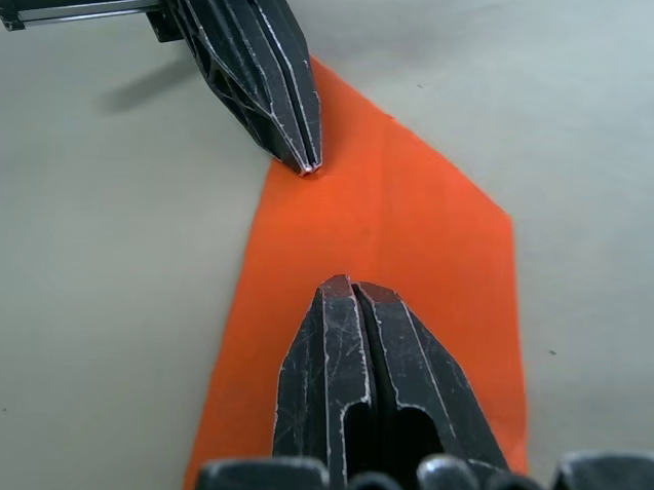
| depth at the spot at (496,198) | 12.0 centimeters. |
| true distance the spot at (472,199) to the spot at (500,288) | 2.8 centimeters. |
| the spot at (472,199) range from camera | 12.0 centimeters. |
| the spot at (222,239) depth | 11.8 centimeters. |
